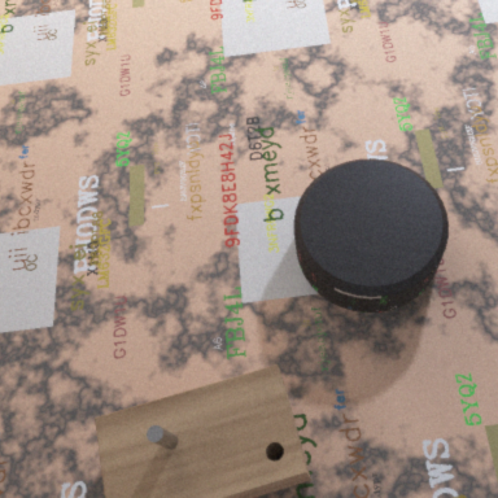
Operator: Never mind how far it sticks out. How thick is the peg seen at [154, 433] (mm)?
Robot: About 7 millimetres.
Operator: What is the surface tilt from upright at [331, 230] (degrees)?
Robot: About 90 deg.
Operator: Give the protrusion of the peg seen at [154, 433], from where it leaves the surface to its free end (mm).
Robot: About 26 millimetres.
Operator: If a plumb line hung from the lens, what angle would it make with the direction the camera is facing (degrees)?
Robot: About 26 deg.
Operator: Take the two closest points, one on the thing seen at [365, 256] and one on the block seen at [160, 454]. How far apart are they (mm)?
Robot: About 52 millimetres.
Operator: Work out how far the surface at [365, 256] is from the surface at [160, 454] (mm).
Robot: About 140 millimetres.
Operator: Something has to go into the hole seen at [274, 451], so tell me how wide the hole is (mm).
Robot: About 8 millimetres.
